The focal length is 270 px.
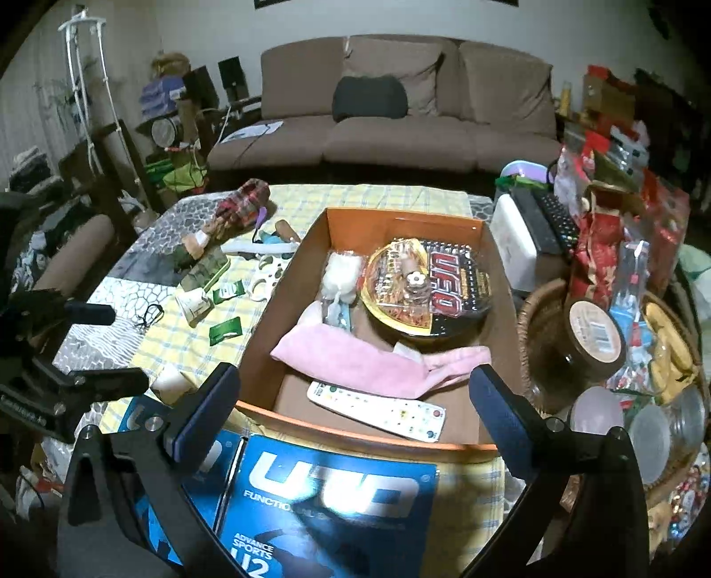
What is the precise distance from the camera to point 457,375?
0.264m

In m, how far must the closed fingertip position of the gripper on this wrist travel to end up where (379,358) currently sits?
0.159

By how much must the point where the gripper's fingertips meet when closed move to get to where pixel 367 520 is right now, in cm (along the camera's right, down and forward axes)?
(0.9, 14.4, 2.5)

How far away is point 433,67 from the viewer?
106.8 centimetres

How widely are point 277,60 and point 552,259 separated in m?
1.811

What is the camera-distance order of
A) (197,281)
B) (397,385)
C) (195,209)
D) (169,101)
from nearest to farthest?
(397,385) → (197,281) → (195,209) → (169,101)

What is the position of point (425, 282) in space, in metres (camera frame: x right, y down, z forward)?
(0.080, -0.004, 0.299)

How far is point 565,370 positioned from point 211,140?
1.557 m

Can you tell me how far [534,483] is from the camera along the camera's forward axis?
0.159ft

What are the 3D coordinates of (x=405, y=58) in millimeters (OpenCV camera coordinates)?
(271, -1195, 1047)

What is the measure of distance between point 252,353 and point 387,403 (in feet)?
0.476

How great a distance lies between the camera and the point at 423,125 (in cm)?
105.9

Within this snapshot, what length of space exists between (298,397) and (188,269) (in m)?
0.361

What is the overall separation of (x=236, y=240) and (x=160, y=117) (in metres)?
1.707

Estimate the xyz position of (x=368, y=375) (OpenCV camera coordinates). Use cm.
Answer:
(1.5, 9.2, 27.3)

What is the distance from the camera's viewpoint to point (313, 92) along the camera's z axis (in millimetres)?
1297

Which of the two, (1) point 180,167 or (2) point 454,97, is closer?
(2) point 454,97

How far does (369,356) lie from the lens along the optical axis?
281 mm

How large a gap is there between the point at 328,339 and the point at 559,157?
50.9cm

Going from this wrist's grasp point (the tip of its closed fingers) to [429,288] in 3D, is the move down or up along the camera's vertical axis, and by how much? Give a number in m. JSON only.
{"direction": "up", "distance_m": 0.035}

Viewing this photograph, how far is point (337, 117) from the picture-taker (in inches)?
48.68

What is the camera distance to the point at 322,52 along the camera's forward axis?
1141 mm

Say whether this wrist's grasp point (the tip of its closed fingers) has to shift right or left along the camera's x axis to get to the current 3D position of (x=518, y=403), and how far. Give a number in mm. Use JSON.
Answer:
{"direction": "right", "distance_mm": 55}

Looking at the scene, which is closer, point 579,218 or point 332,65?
point 579,218

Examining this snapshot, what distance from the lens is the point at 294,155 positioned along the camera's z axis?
105.0 centimetres

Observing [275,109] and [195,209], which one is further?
[275,109]

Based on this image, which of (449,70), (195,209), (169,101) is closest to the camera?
(195,209)
